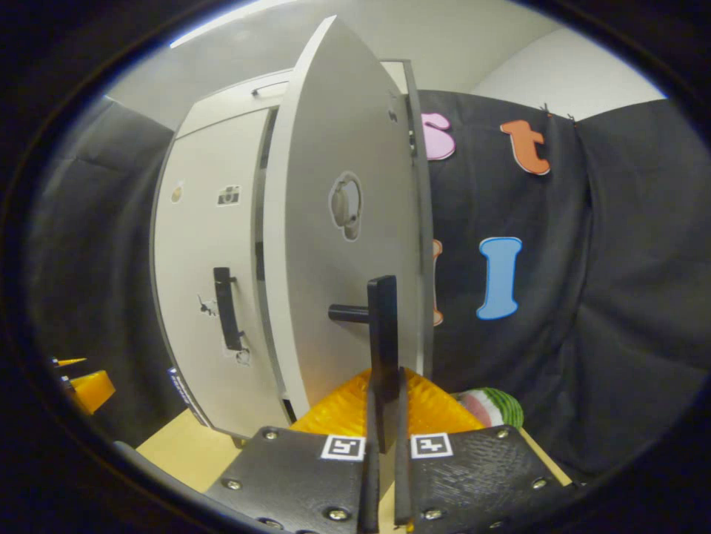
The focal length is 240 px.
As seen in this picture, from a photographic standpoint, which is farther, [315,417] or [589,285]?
[589,285]

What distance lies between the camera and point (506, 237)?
320 mm

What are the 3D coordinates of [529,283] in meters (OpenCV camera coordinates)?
(0.293, 0.031, 0.320)

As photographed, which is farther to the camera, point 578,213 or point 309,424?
point 578,213

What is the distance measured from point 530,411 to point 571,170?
627 millimetres

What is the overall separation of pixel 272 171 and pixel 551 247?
431 millimetres

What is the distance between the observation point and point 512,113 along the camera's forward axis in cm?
28.9

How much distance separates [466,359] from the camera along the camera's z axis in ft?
1.159

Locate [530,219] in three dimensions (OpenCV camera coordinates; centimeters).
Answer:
(28.8, -9.5, 30.8)

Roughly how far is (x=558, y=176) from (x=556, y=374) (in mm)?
478

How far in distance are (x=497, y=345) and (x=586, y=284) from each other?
24.3 centimetres

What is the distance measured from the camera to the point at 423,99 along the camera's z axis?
1.053ft

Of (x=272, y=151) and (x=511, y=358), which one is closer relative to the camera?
(x=272, y=151)

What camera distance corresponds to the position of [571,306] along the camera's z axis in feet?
1.021

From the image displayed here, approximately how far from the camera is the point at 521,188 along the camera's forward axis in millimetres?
305

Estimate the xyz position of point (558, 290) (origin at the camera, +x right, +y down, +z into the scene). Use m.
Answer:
(0.366, 0.047, 0.311)

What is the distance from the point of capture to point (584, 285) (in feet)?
0.985

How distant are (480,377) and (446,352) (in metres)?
0.102

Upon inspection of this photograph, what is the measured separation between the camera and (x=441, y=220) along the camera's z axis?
33.5 cm

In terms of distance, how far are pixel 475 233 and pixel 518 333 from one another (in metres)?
0.219

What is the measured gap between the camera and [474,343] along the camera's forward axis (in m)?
0.347
